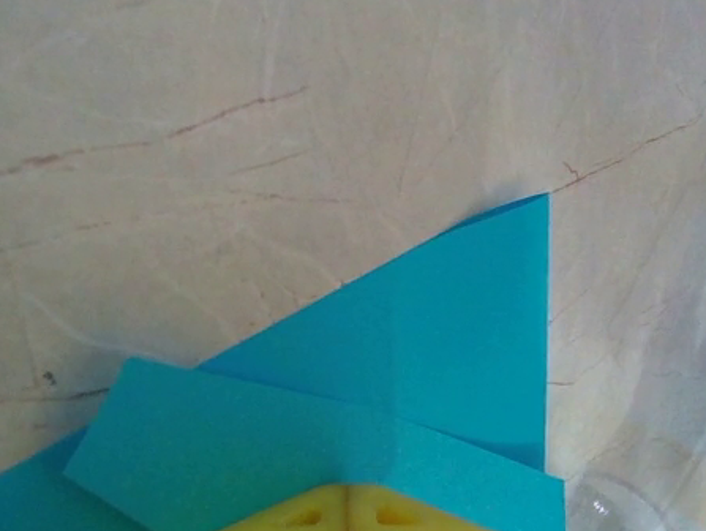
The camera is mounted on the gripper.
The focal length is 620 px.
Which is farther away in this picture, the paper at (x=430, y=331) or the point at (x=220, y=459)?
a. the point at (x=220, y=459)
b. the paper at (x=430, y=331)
b. the paper at (x=430, y=331)
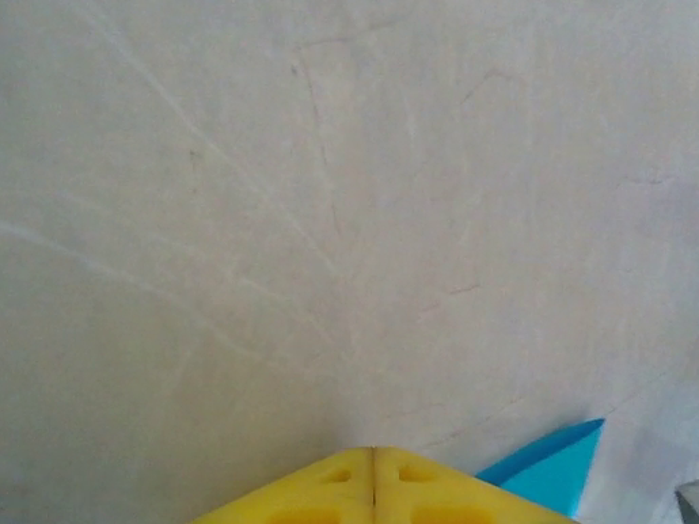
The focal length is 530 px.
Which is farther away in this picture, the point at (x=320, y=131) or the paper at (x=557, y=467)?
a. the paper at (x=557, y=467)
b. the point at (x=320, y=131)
a. the paper at (x=557, y=467)
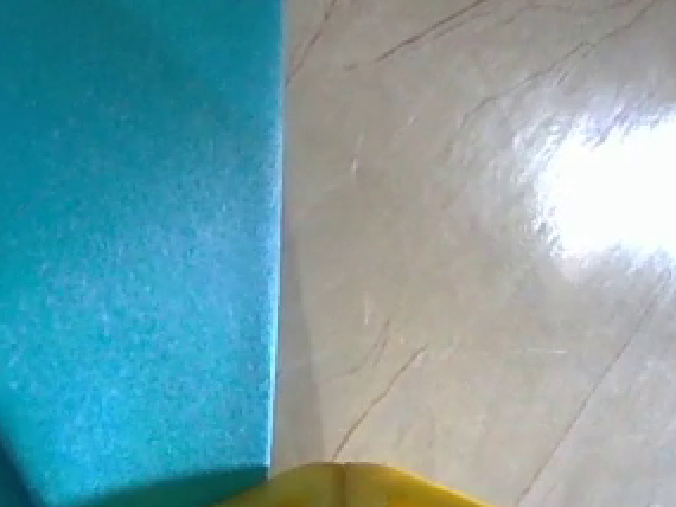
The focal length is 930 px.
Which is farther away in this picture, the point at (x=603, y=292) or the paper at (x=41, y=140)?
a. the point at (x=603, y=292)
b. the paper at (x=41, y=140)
a. the point at (x=603, y=292)
